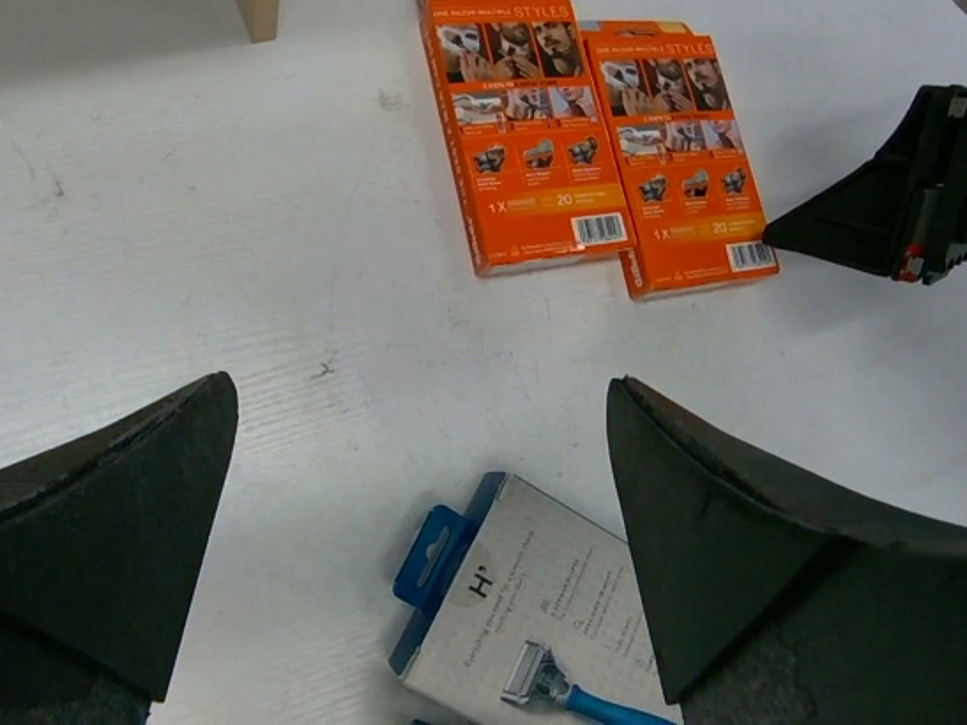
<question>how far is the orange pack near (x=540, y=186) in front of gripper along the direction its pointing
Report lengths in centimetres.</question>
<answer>~23.9 centimetres</answer>
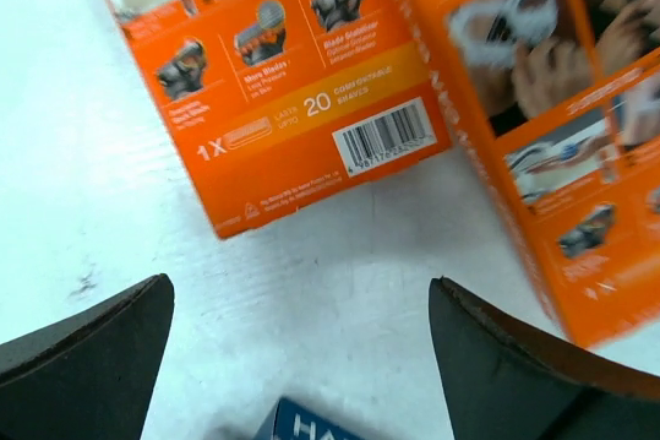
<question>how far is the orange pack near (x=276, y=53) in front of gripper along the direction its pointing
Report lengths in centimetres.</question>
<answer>~7.8 centimetres</answer>
